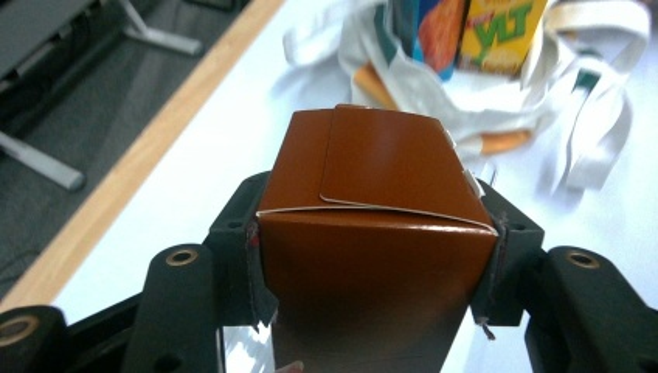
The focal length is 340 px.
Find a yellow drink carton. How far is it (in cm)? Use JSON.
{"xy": [502, 22], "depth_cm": 31.9}
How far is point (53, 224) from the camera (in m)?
1.17
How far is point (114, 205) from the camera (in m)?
0.40
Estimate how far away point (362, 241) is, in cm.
7.5
